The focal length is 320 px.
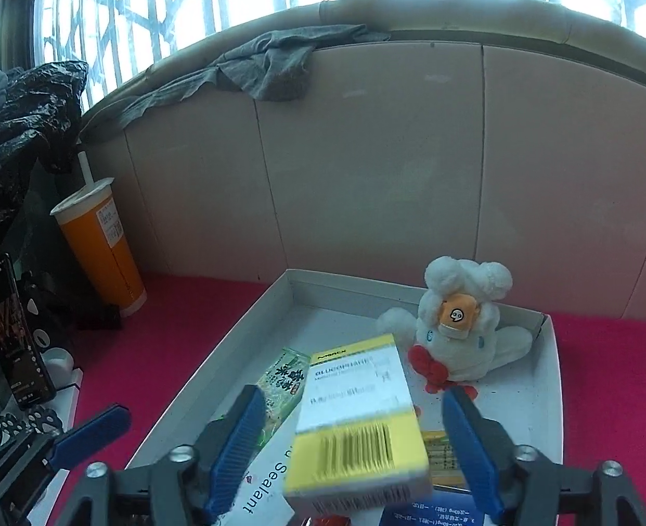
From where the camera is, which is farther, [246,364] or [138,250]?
[138,250]

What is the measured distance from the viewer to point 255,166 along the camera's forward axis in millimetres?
298

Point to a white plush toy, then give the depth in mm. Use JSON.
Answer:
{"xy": [461, 322], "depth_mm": 195}

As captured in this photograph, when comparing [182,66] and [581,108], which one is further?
[182,66]

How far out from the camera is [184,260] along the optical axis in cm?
40.2

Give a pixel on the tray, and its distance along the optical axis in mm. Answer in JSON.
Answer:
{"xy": [231, 338], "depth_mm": 250}

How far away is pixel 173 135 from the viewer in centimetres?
30.5

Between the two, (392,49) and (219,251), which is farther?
(219,251)

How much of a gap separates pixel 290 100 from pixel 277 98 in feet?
0.04

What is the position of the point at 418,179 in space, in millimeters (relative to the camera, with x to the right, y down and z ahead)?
(78, -72, 256)

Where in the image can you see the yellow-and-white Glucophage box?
(358, 422)

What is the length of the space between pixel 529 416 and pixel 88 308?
0.44 meters

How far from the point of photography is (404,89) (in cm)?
22.1

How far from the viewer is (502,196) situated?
0.24m

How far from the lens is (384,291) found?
11.03 inches

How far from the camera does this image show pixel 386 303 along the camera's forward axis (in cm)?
28.3

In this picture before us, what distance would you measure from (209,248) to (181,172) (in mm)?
100

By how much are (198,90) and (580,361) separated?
17.22 inches

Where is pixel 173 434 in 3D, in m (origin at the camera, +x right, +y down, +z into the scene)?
(-0.112, 0.118, 0.191)

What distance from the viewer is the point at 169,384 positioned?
26.0 centimetres
